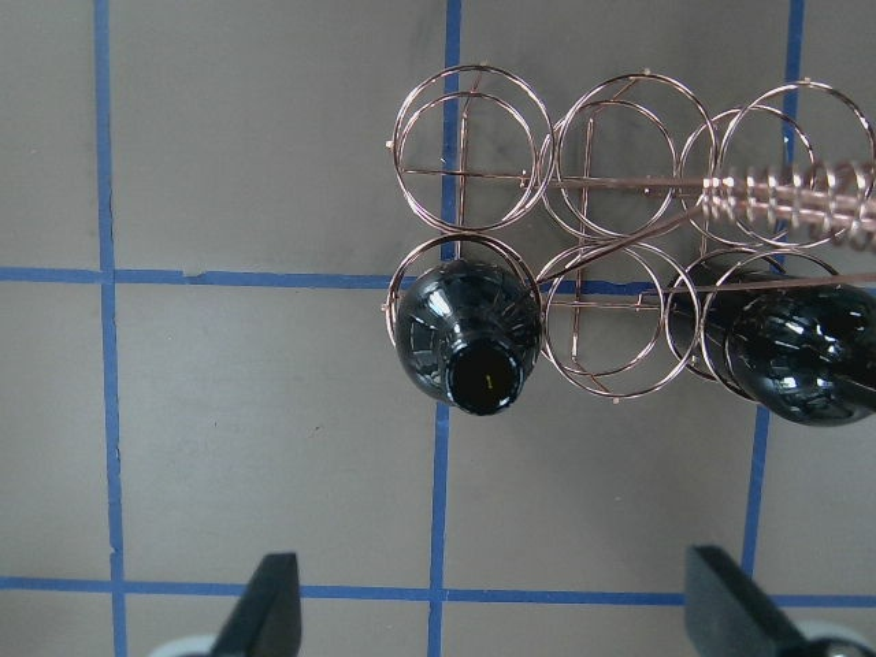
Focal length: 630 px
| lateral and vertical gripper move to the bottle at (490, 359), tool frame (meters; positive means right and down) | [0.004, -0.045] |
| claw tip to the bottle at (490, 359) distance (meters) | 0.066 |
